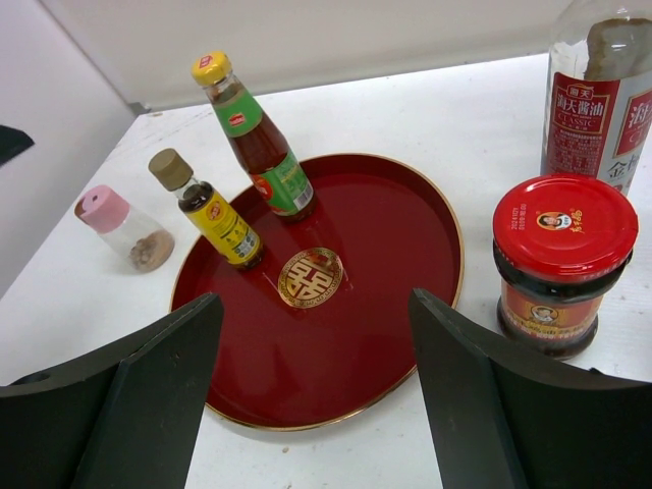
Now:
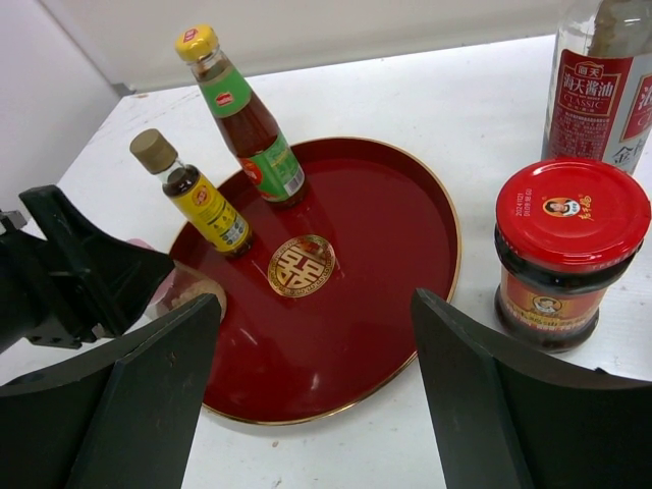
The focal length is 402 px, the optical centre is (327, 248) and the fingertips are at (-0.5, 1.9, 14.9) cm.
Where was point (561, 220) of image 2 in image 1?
[554, 233]
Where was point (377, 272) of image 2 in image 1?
[383, 283]
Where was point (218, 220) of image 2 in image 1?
[230, 234]
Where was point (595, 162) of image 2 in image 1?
[587, 178]
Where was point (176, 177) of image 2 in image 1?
[191, 194]
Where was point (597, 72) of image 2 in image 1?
[587, 93]
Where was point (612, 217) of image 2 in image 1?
[602, 230]
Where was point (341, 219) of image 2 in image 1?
[349, 232]
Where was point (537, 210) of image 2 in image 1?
[531, 224]
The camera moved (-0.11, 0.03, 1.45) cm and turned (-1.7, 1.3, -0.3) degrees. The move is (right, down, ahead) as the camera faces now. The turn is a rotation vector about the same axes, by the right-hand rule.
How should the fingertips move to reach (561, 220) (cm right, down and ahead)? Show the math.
In image 1: (554, 233)
Lens distortion: small
Corrected for the turn = (554, 233) rotated by (1.7, -1.3, 0.3) degrees = (543, 222)
Disparity in x = 543 − 561 = -18 px
Pixels from centre = 543 − 327 = 216 px
Depth = (focal length × move right − pixels from centre × move ahead) ÷ disparity = (402 × (-0.11) − 216 × 1.45) ÷ (-18) = (-44.22 − 313.2) ÷ (-18) = -357.42 ÷ (-18) = 19.9 cm
Right of the camera = (x − centre x) × depth ÷ focal length = (561 − 327) × 19.9 ÷ 402 = 11.6 cm
Down from the camera = (y − centre y) × depth ÷ focal length = (220 − 248) × 19.9 ÷ 402 = -1.4 cm
Offset = (right, down, depth) − fingertips = (11.6, -1.4, 19.9) − (-0.5, 1.9, 14.9) = (12.1, -3.3, 5.0) cm
Between the fingers? no
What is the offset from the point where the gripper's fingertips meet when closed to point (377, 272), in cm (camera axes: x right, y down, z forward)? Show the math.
In image 1: (383, 283)
Lens distortion: small
Corrected for the turn = (383, 283) rotated by (1.7, -1.3, 0.3) degrees = (373, 271)
Disparity in x = 373 − 377 = -4 px, too small to triangulate
Depth by eye ≈ 36.0 cm
Right of the camera = (x − centre x) × depth ÷ focal length = (377 − 327) × 36.0 ÷ 402 = 4.5 cm
Down from the camera = (y − centre y) × depth ÷ focal length = (272 − 248) × 36.0 ÷ 402 = 2.1 cm
Offset = (right, down, depth) − fingertips = (4.5, 2.1, 36.0) − (-0.5, 1.9, 14.9) = (5.0, 0.2, 21.1) cm
Between the fingers? no
